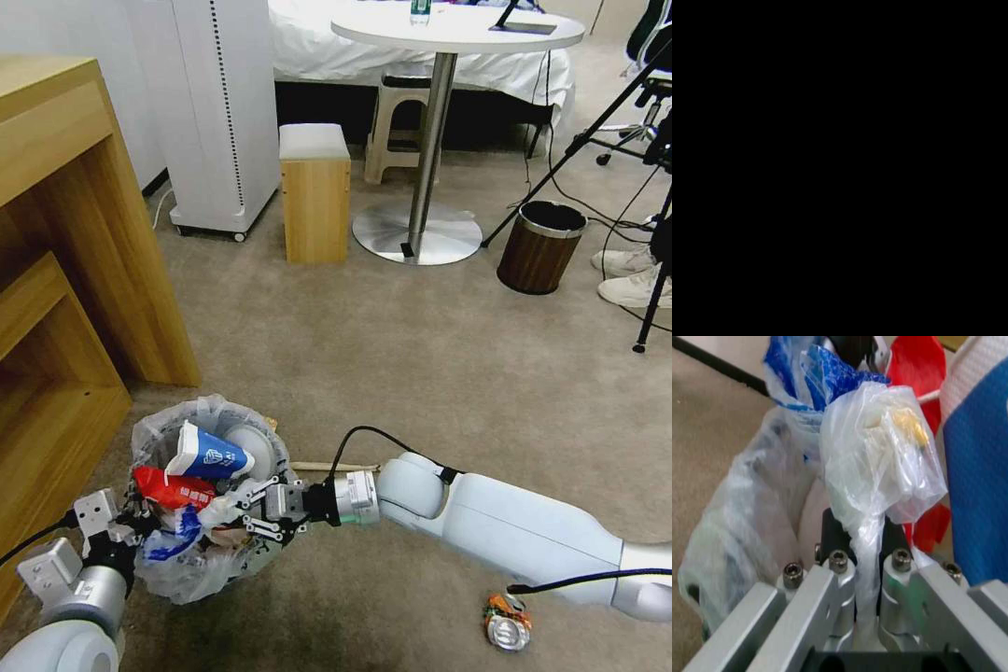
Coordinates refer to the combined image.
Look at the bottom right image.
> What distance is point (955,405) from the camera at?
Somewhere near 15 cm.
> Depth to point (773,383), please.
Looks like 12 cm.
> Range to point (983,537)?
Roughly 13 cm from the viewpoint.
> What is the distance between point (977,380) and point (773,383), measured point to point?
Estimated: 12 cm.
> For this image, determine the depth of point (988,513).
Estimated at 13 cm.
